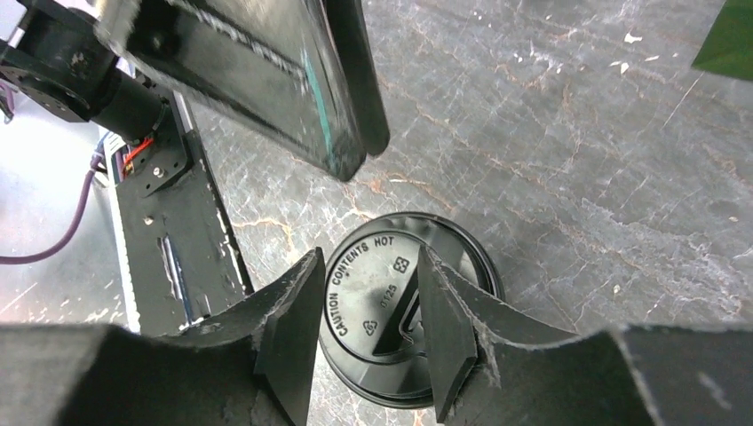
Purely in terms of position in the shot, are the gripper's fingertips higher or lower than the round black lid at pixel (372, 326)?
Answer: In the shot, the gripper's fingertips appear higher than the round black lid at pixel (372, 326).
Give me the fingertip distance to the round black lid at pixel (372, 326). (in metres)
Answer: The distance separating the round black lid at pixel (372, 326) from the fingertips is 0.039 m.
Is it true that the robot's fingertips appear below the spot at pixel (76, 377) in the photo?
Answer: No.
